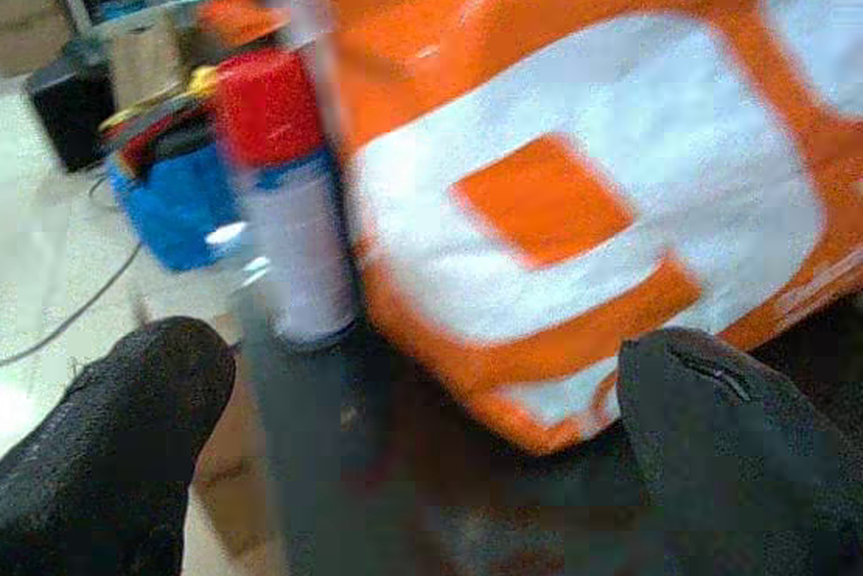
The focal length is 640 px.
<question>Need the closer of the red-capped spray can located at (269, 128) and the orange bag located at (605, 128) to the camera.
(a) the red-capped spray can
(b) the orange bag</question>
<answer>b</answer>
<question>Could you tell me the width of the red-capped spray can located at (269, 128)?
(a) 9.0 cm
(b) 15.4 cm
(c) 3.1 cm
(d) 5.3 cm</question>
<answer>d</answer>
<question>wondering how long the red-capped spray can located at (269, 128) is
(a) 36.8 cm
(b) 18.4 cm
(c) 9.2 cm
(d) 4.6 cm</question>
<answer>b</answer>
